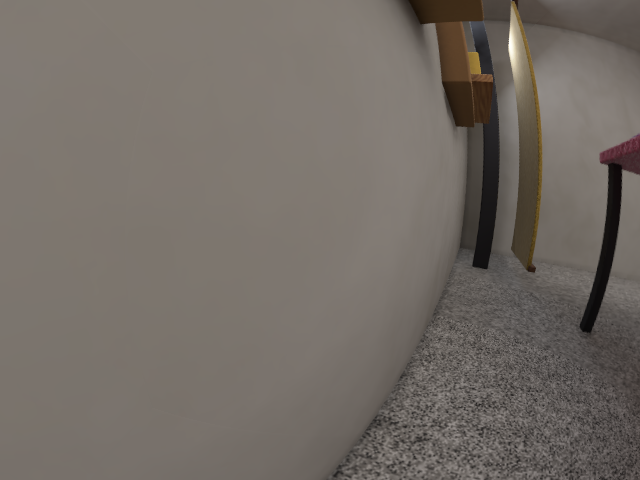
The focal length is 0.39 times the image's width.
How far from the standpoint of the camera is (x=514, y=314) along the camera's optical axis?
812 millimetres

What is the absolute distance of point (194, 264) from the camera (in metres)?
0.083

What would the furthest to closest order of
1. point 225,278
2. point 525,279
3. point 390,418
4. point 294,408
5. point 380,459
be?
1. point 525,279
2. point 390,418
3. point 380,459
4. point 294,408
5. point 225,278

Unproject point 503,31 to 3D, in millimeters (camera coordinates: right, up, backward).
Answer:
(1905, 2164, -1398)

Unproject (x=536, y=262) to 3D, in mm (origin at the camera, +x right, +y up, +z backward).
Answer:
(1993, -207, -1666)

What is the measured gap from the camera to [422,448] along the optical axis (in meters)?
0.321

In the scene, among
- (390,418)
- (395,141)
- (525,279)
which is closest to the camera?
(395,141)

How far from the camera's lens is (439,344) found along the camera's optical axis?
67.2 cm

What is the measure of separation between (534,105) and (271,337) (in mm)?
1743

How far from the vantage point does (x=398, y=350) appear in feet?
1.392

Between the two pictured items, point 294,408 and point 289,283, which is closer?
point 289,283

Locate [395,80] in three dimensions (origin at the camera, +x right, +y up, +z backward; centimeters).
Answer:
(8.1, 17.1, -21.9)

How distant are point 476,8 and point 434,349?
83.8 cm

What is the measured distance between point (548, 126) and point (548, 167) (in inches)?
15.80

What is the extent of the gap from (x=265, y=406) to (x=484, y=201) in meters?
1.762

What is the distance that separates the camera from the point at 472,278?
50.62 inches

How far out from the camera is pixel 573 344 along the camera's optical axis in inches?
20.20

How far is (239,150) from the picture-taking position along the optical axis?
91mm

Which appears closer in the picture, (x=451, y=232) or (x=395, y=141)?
(x=395, y=141)

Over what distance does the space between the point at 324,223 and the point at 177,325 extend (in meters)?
0.099

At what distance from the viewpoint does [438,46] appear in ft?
1.550

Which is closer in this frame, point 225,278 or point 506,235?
point 225,278

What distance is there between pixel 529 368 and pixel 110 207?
2.927 feet
